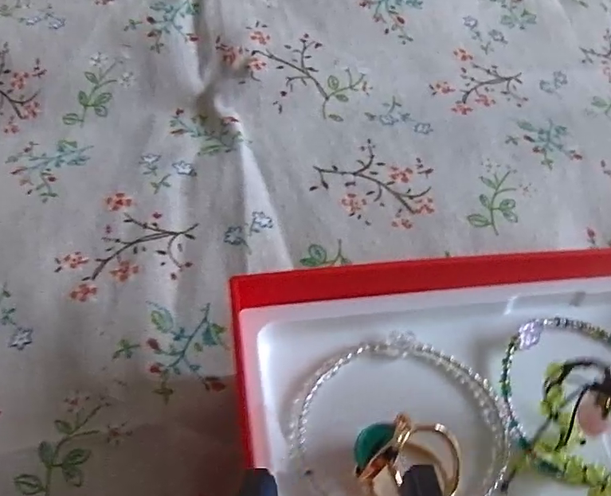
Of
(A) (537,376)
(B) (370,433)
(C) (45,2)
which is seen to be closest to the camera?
(B) (370,433)

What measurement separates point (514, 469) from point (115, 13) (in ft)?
1.007

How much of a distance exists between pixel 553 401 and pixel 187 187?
0.573ft

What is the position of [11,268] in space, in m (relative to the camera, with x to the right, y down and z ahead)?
(-0.125, 0.006, 0.227)

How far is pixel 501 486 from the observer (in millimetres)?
151

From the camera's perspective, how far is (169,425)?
18.9 centimetres

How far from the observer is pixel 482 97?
0.313 meters

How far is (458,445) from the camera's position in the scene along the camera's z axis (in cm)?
15.4

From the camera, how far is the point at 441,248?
9.74 inches

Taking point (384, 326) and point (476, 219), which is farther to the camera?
point (476, 219)

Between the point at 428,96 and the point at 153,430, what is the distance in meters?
0.224

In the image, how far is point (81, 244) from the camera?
0.773 ft

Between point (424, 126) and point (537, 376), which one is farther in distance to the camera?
point (424, 126)

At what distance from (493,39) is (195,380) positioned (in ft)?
0.889

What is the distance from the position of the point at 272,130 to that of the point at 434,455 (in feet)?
0.603

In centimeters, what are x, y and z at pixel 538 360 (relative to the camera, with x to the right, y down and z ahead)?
(7.6, 3.5, 17.8)

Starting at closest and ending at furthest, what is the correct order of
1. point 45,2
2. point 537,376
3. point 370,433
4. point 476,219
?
1. point 370,433
2. point 537,376
3. point 476,219
4. point 45,2

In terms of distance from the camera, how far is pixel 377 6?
328 mm

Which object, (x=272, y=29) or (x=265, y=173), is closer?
(x=265, y=173)

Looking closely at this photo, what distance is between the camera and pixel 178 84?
0.303m

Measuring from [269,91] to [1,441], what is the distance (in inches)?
8.19

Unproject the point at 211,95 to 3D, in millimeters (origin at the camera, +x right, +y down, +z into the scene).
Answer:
(-49, -80, 298)

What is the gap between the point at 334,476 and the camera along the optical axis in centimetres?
14.8
